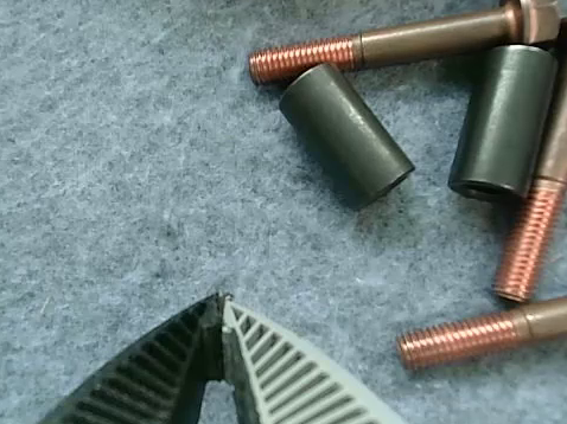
How far back from the lens is the sleeve at (348, 132)? Tell me briefly.
I'd estimate 129mm.
How far back from the lens is the surface at (287, 294)? Tell me briefly.
I'd estimate 138mm.
How far back from the lens is the bolt at (408, 38)? Tell me briefly.
I'd estimate 137mm.
How far back from the lens is the surface at (247, 174)? Tell me briefly.
I'd estimate 144mm.
How far back from the lens is the surface at (23, 20)? Tell me briefly.
I'd estimate 156mm.
How far back from the lens is the surface at (363, 278)? Tell me briefly.
I'd estimate 138mm.
I want to know how far the surface at (208, 100) is from the camera. Tell me briefly.
Depth: 148mm.
